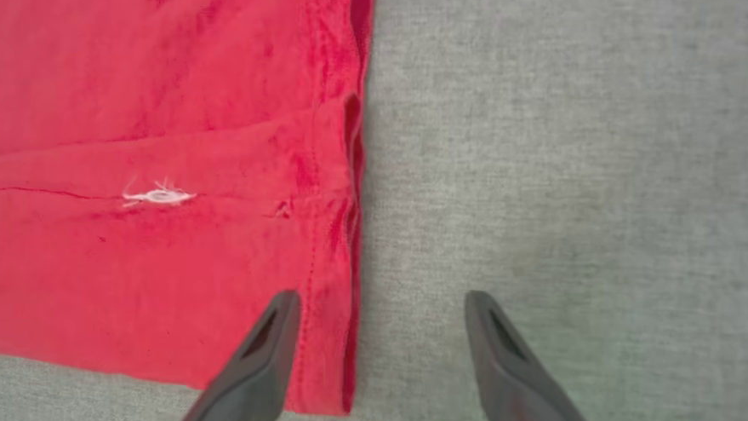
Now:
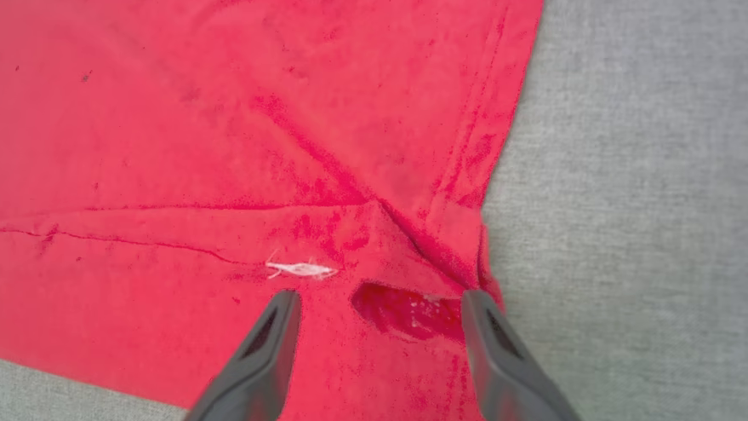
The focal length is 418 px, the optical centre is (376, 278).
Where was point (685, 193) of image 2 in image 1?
[596, 262]
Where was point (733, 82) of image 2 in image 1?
[656, 128]
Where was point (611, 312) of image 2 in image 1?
hidden
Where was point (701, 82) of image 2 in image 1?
[619, 128]
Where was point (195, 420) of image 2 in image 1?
on the gripper
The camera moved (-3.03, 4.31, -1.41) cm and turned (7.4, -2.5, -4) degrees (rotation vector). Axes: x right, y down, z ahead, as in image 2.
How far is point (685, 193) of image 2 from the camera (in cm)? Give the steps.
Same point in image 1: (596, 262)
Lens distortion: small
With the camera's turn undone = (596, 262) rotated by (-7.4, 2.5, 4) degrees = (620, 333)
Parallax in y = 333 - 193 = 140 px
Pixels from centre = 333 - 278 = 55 px
Depth = (focal length * move down - pixels from centre * move ahead) / parallax = (418 * 4.31 - 55 * (-1.41)) / 140 = (1801.58 - (-77.55)) / 140 = 1879.13 / 140 = 13.4 cm
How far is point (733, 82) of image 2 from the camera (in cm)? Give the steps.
Same point in image 1: (656, 128)
Lens distortion: too large to triangulate
Depth ~ 13.4 cm
